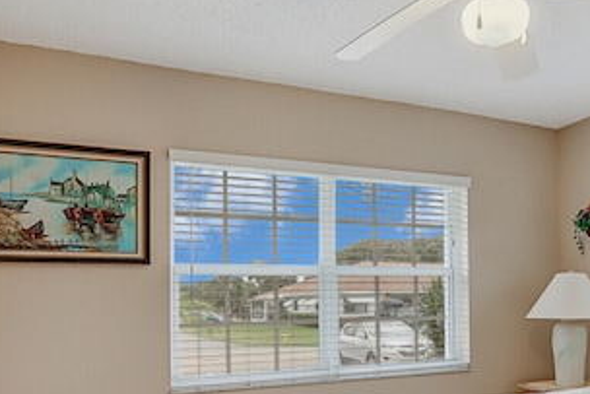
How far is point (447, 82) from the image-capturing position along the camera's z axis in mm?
3690

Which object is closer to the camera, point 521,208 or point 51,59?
point 51,59

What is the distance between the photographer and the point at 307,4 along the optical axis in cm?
280

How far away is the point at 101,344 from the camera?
3249 mm

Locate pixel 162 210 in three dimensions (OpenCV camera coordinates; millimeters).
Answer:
(-681, 82, 3464)

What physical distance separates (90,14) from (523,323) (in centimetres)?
318

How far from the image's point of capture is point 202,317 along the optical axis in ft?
11.6

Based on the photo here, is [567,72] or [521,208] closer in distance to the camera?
[567,72]

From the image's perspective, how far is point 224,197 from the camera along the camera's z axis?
11.9 feet

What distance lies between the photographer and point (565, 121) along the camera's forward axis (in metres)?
4.36

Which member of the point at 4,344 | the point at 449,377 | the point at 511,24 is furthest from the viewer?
the point at 449,377

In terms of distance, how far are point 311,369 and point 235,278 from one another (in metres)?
0.70

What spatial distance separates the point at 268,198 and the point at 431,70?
114 centimetres

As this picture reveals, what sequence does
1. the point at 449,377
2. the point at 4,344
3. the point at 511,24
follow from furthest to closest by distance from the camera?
the point at 449,377
the point at 4,344
the point at 511,24

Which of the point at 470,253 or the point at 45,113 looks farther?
the point at 470,253

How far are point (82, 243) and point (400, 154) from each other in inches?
76.1

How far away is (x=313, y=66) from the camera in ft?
11.5

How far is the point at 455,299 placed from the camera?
412 cm

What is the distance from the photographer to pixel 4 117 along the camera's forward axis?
322 cm

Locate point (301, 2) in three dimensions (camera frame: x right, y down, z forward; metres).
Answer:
(0.04, -0.79, 2.78)

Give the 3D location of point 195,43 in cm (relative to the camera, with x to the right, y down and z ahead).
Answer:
(-46, -72, 324)

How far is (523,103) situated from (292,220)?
1644 millimetres

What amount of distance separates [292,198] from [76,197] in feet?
3.79
